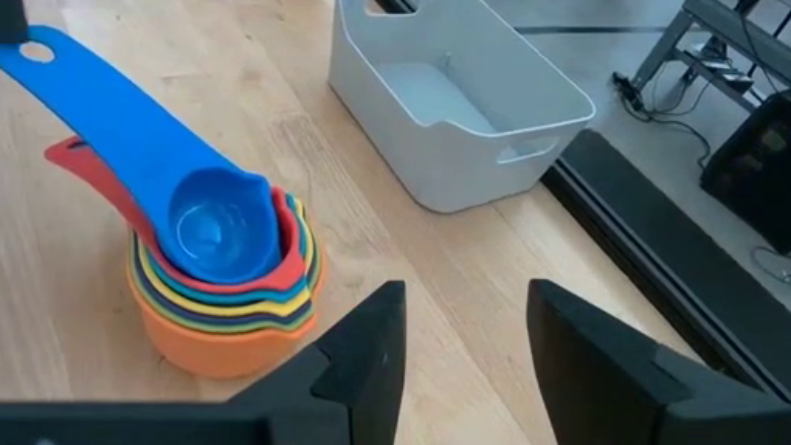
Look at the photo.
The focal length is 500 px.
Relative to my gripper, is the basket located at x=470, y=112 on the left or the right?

right

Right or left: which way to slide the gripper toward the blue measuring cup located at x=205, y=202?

left

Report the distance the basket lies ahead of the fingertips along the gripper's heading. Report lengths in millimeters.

364

